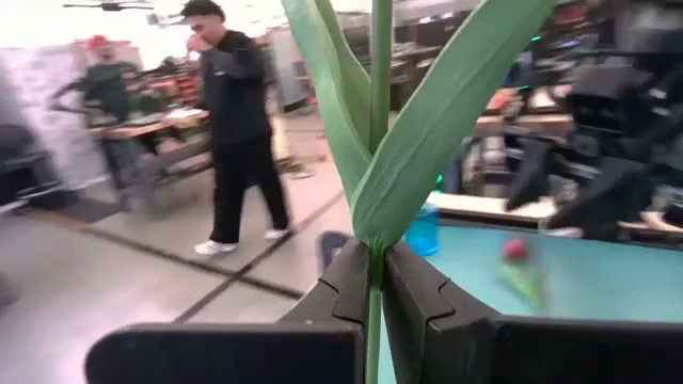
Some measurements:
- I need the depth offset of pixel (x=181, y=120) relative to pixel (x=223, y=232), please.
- 2.8 ft
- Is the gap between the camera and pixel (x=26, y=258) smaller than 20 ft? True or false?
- true
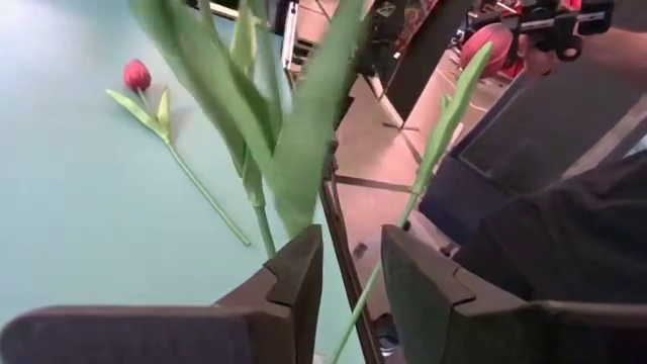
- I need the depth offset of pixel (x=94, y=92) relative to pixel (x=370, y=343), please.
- 0.3 ft
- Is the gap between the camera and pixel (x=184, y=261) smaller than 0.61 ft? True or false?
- false
